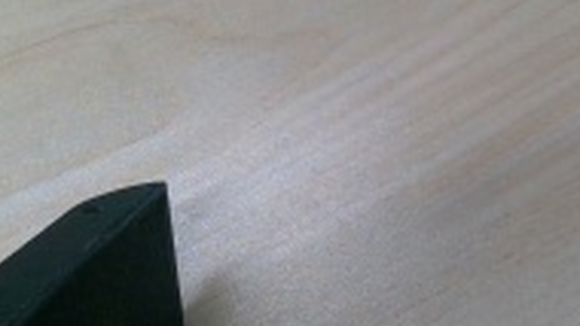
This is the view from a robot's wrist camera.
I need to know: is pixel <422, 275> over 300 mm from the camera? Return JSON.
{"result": false}

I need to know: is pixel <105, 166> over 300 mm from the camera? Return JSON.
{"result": false}

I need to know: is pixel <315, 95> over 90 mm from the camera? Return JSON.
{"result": true}

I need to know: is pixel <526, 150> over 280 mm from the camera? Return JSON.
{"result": false}

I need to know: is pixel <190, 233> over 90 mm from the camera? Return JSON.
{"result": true}

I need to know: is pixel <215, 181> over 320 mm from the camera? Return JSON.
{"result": false}

